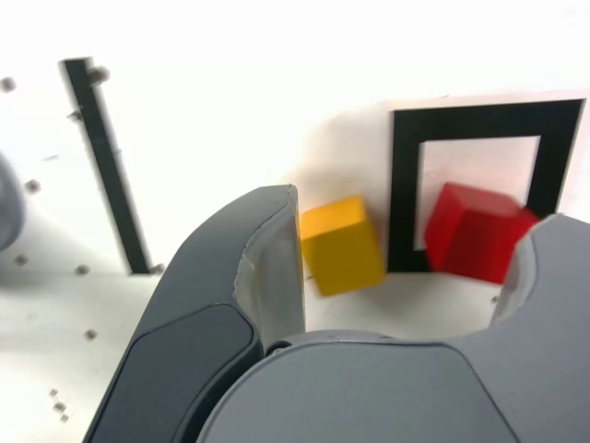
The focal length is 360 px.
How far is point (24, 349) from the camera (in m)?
0.326
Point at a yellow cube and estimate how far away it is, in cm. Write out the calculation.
Pixel: (341, 245)
Edges: (327, 204), (354, 290)
Span in pixels = √((354 − 327)² + (290 − 204)²) = 90 px
Actual span ≈ 5.3 cm
Depth = focal length × actual span / span in pixels = 360 × 5.3 / 90 = 21.2 cm
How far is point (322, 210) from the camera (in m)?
0.222
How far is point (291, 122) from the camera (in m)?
0.209
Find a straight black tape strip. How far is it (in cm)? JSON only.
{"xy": [106, 166], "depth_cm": 23.6}
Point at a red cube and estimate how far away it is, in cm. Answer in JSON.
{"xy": [475, 232], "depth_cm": 18.0}
